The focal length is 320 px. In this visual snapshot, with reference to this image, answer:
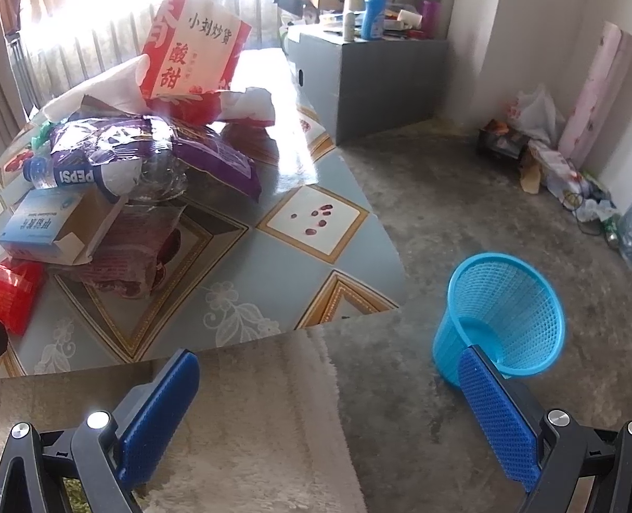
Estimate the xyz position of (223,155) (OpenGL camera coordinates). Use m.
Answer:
(-0.065, 0.071, -0.213)

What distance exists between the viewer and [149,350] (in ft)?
0.592

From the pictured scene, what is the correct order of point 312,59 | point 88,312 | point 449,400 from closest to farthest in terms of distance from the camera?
point 88,312 → point 449,400 → point 312,59

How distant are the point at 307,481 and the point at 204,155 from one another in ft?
0.762

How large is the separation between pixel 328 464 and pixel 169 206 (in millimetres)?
247

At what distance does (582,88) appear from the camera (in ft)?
2.824

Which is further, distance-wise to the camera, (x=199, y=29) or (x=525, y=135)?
(x=525, y=135)

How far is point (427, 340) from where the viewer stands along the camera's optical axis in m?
0.669

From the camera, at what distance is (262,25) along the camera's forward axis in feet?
5.986

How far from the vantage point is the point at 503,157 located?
1055 millimetres

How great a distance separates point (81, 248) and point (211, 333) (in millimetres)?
129

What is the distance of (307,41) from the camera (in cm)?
95.7

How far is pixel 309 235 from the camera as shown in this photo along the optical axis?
0.241m

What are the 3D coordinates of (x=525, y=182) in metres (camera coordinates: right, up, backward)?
(0.801, 0.293, -1.027)

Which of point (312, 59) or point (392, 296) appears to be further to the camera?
point (312, 59)

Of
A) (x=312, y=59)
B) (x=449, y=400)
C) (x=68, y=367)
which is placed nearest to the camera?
(x=68, y=367)

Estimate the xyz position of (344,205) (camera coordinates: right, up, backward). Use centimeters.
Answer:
(2.4, 4.2, -26.5)

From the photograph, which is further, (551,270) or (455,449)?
(551,270)

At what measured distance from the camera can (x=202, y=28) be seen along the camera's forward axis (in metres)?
0.254

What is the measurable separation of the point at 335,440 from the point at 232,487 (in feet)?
0.302

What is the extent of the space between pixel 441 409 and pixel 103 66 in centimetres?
272.2

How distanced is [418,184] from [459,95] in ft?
1.856

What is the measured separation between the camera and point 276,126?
13.67 inches
